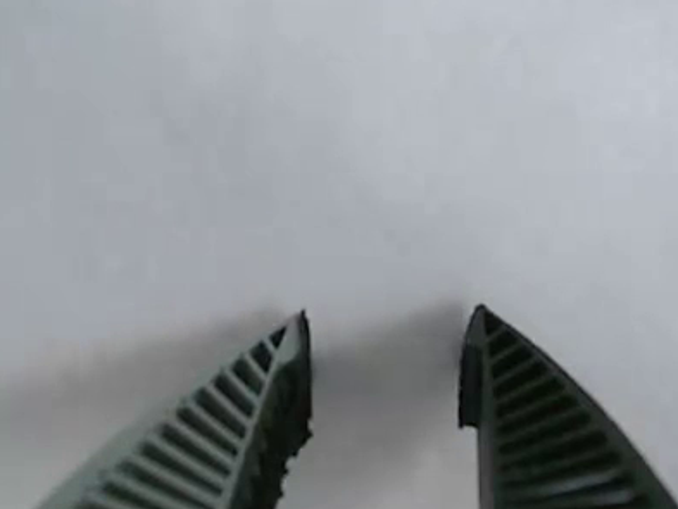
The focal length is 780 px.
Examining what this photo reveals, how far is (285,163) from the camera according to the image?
0.13m

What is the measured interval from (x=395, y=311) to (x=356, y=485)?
28mm

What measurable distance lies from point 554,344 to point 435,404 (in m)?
0.02

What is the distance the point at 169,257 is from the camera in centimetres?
12.4

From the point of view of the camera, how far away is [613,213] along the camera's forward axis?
0.433 feet

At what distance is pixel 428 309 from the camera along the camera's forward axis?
5.06 inches

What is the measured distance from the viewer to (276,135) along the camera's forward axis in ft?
0.41

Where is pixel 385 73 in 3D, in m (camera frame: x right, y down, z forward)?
(0.008, -0.030, 0.128)

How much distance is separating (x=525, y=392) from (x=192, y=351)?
0.05 meters

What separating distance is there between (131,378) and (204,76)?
0.161 ft

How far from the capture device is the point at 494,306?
130mm

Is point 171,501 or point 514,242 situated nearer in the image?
point 171,501

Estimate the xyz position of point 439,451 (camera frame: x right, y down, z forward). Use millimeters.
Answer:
(16, 32, 129)

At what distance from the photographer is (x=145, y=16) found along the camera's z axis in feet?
0.41

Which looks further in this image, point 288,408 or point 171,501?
point 288,408

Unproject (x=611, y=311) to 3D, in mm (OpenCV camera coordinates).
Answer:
(46, 10, 132)

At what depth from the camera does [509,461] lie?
0.09m

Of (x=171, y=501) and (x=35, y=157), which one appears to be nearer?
(x=171, y=501)

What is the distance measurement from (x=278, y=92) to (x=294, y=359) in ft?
0.14

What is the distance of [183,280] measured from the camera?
4.90 inches

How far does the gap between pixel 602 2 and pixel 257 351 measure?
0.273ft
